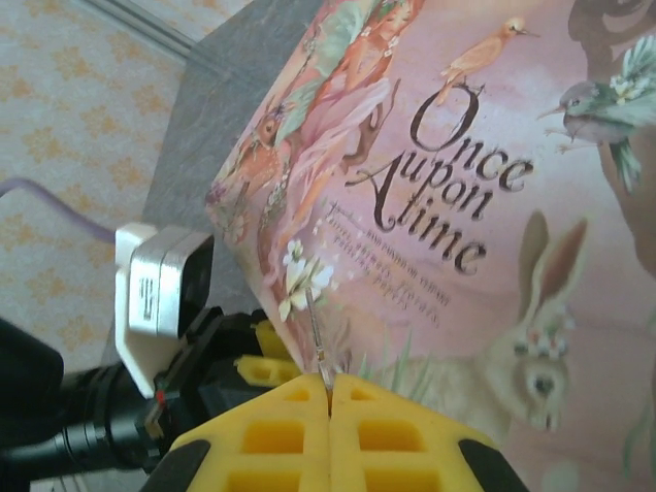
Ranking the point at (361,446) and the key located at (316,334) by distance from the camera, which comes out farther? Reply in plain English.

Seen from the camera, of the point at (361,446) and the key located at (316,334) the further one is the key located at (316,334).

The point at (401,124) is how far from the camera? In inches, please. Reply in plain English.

From the look of it, the point at (401,124) is 6.4 inches from the camera.

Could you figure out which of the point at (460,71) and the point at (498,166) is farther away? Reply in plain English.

Out of the point at (460,71) and the point at (498,166), the one further from the camera is the point at (460,71).

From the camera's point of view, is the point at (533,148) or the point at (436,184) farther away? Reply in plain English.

Measured from the camera, the farther of the point at (436,184) and the point at (533,148) is the point at (436,184).

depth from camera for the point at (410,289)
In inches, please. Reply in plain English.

The distance between the lens and the point at (410,289) is 5.4 inches.

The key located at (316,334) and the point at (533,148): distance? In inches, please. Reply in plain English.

The 3D distance between the key located at (316,334) and the point at (533,148) comes to 4.1 inches.

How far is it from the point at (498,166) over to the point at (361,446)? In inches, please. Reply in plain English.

Taking depth into account, the point at (498,166) and the point at (361,446) are 3.8 inches apart.

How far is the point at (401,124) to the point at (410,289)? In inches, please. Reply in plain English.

The estimated distance from the point at (410,289) to the point at (401,124) is 2.8 inches.

